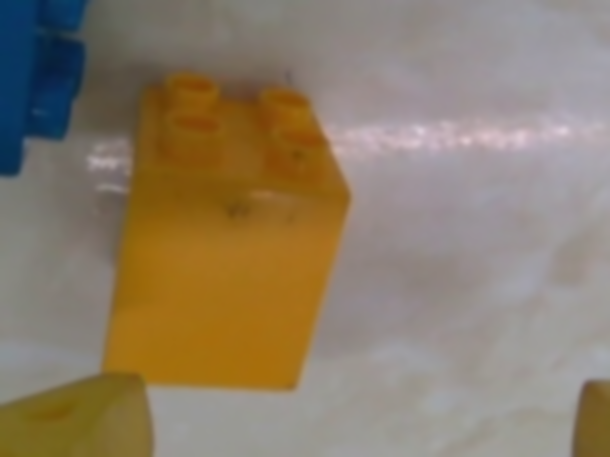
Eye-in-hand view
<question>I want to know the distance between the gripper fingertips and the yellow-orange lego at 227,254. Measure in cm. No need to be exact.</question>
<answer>Close to 3 centimetres.</answer>
